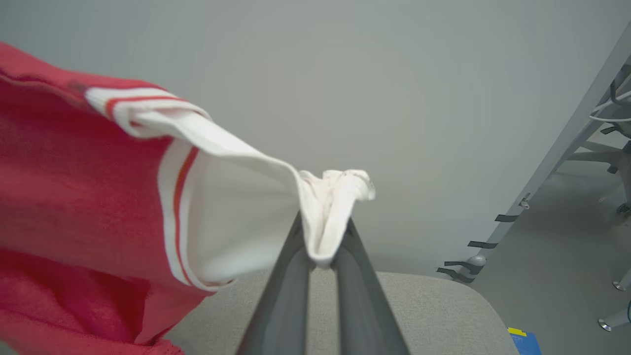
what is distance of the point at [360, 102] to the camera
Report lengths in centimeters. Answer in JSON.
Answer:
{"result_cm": 40.0}
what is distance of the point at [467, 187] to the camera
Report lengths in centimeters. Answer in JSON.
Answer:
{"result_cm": 48.0}
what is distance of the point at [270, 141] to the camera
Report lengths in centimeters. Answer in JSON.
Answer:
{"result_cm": 45.8}
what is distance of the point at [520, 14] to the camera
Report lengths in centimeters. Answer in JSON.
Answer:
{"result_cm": 30.6}
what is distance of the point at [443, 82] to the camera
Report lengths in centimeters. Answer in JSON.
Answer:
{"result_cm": 36.4}
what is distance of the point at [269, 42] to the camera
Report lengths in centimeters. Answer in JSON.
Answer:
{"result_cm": 34.8}
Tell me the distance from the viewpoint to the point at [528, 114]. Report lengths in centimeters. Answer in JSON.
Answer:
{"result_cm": 38.3}
